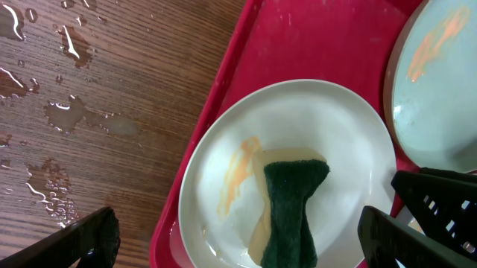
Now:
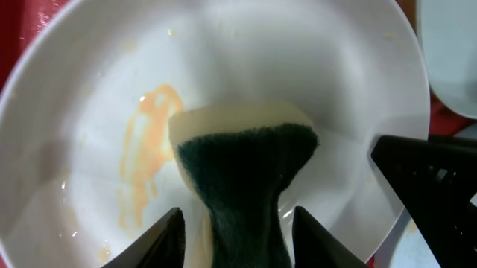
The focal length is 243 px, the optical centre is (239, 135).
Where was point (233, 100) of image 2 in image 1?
[299, 153]
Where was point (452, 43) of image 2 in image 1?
[421, 129]
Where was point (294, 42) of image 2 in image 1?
[331, 126]
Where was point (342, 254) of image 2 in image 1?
on the gripper
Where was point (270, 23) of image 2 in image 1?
[320, 117]
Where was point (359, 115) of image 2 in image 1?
[366, 167]
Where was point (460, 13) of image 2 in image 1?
[422, 113]
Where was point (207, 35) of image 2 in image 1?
[291, 121]
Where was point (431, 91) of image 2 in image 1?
[411, 156]
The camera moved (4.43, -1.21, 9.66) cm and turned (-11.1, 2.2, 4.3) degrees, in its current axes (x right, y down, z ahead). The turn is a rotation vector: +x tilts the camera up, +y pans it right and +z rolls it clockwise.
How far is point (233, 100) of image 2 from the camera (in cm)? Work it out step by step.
Match in image 1: (299, 153)
Lens distortion: small
Corrected for the turn = (299, 153) rotated by (11.1, -2.2, -4.3) degrees = (289, 102)
Shift in x = 289 − 233 = 56 px
Pixels from centre = 289 − 239 = 50 px
Depth = (focal length × move right − pixels from centre × move ahead) / shift = (243 × 4.43 − 50 × 9.66) / 56 = (1076.49 − 483) / 56 = 593.49 / 56 = 10.6 cm
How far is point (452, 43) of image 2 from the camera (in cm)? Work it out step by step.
Match in image 1: (421, 129)
Lens distortion: small
Corrected for the turn = (421, 129) rotated by (11.1, -2.2, -4.3) degrees = (409, 68)
Shift in x = 409 − 452 = -43 px
Pixels from centre = 409 − 239 = 170 px
Depth = (focal length × move right − pixels from centre × move ahead) / shift = (243 × 4.43 − 170 × 9.66) / (-43) = (1076.49 − 1642.2) / (-43) = -565.71 / (-43) = 13.2 cm
